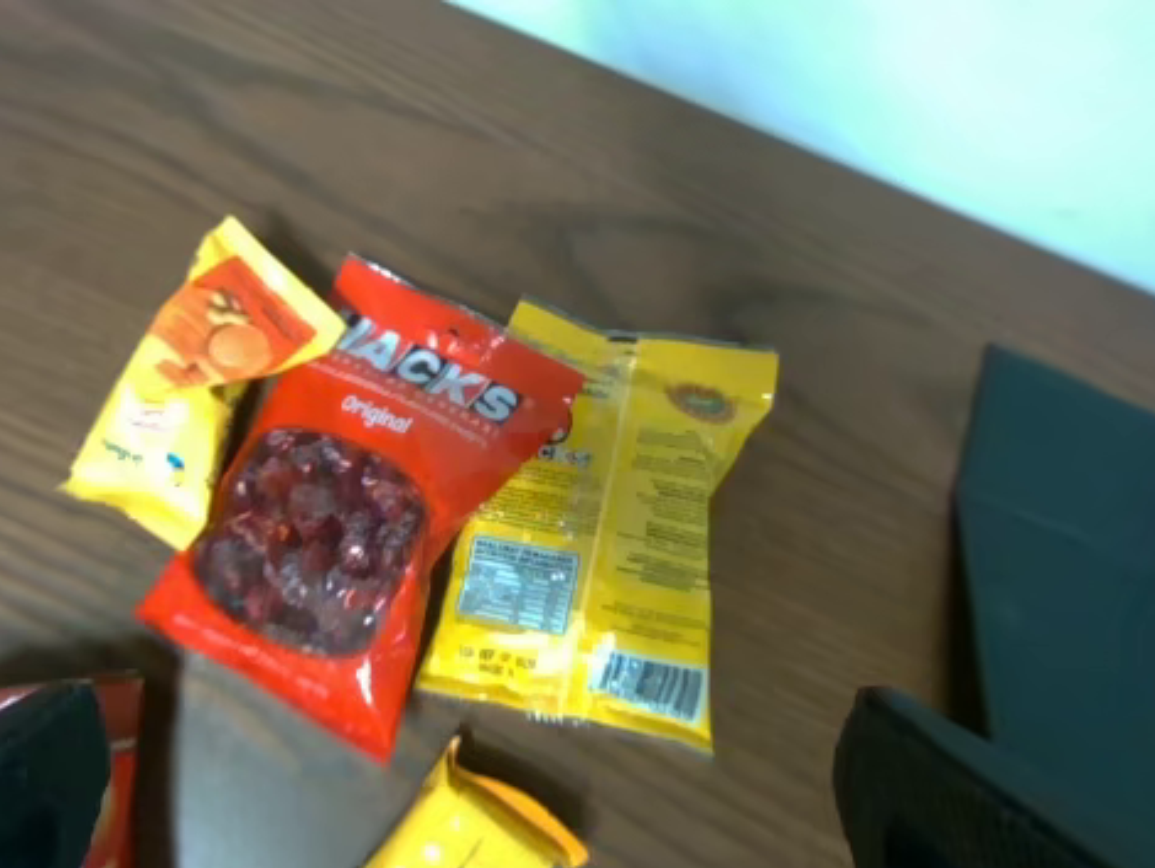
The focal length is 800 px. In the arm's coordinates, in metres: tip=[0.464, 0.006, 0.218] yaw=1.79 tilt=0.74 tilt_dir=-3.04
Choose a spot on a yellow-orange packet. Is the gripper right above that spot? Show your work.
Yellow-orange packet: at (477, 834)
Where the gripper would land: (400, 692)
Gap right in the picture ≈ 0.029 m
Gap up in the picture ≈ -0.048 m
Picture right, in the arm's axes = (cos(yaw), sin(yaw)) = (cos(1.79), sin(1.79)) = (-0.217, 0.976)
Picture up, in the arm's axes = (-sin(yaw), cos(yaw)) = (-0.976, -0.217)
Move = gap right × picture right + gap up × picture up = 0.029 × (-0.217, 0.976) + (-0.048) × (-0.976, -0.217) = (0.041, 0.039) m
Goal = tip + move = (0.464, 0.006) + (0.041, 0.039) = (0.505, 0.045) m
Length of the move = √(0.041² + 0.039²) = 0.057 m
Lined up (within 0.02 m)? 0.057 ≥ 0.02, so no
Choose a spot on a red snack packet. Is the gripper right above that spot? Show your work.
Red snack packet: at (401, 421)
Where the gripper would land: (400, 692)
Gap right in the picture ≈ -0.003 m
Gap up in the picture ≈ 0.099 m
Picture right, in the arm's axes = (cos(yaw), sin(yaw)) = (cos(1.79), sin(1.79)) = (-0.217, 0.976)
Picture up, in the arm's axes = (-sin(yaw), cos(yaw)) = (-0.976, -0.217)
Move = gap right × picture right + gap up × picture up = -0.003 × (-0.217, 0.976) + 0.099 × (-0.976, -0.217) = (-0.096, -0.024) m
Goal = tip + move = (0.464, 0.006) + (-0.096, -0.024) = (0.368, -0.018) m
Length of the move = √((-0.096)² + (-0.024)²) = 0.099 m
Lined up (within 0.02 m)? 0.099 ≥ 0.02, so no
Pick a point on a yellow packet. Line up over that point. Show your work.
Yellow packet: at (571, 640)
Where the gripper would land: (400, 692)
Gap right in the picture ≈ 0.064 m
Gap up in the picture ≈ 0.019 m
Picture right, in the arm's axes = (cos(yaw), sin(yaw)) = (cos(1.79), sin(1.79)) = (-0.217, 0.976)
Picture up, in the arm's axes = (-sin(yaw), cos(yaw)) = (-0.976, -0.217)
Move = gap right × picture right + gap up × picture up = 0.064 × (-0.217, 0.976) + 0.019 × (-0.976, -0.217) = (-0.032, 0.058) m
Goal = tip + move = (0.464, 0.006) + (-0.032, 0.058) = (0.432, 0.064) m
Length of the move = √((-0.032)² + 0.058²) = 0.066 m
Lined up before moving (within 0.02 m)? 0.066 ≥ 0.02, so no
